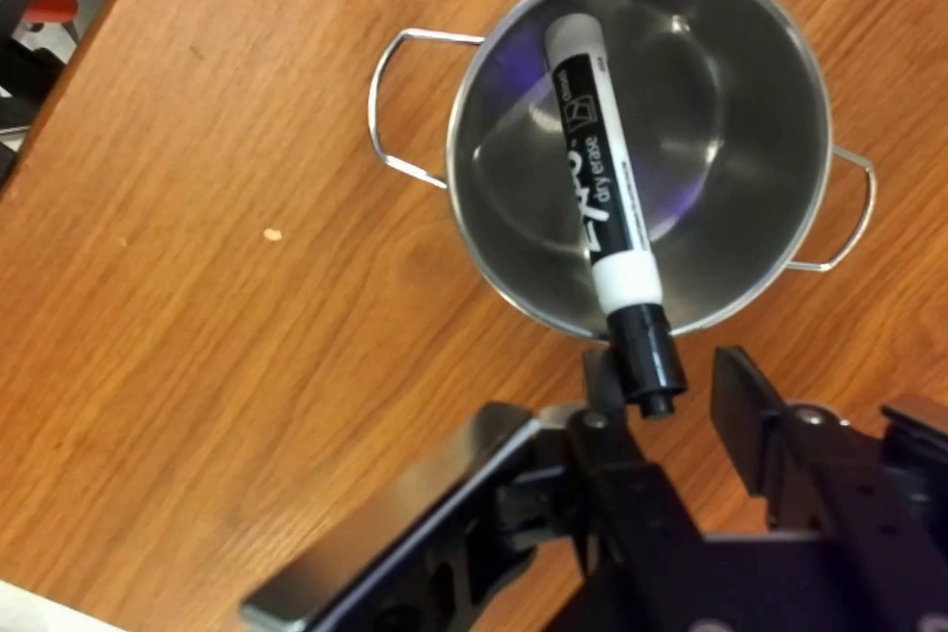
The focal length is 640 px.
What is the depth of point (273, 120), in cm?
20.5
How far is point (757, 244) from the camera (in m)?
0.181
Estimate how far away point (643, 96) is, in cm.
20.8
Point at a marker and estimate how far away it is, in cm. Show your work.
Position in the image: (626, 273)
Endpoints: (583, 223), (640, 209)
Size in the image = sqrt((640 - 583)^2 + (223 - 209)^2) = 59 px
Real size ≈ 1.5 cm
Distance = focal length * real size / size in the image = 640 * 1.5 / 59 = 16.3 cm
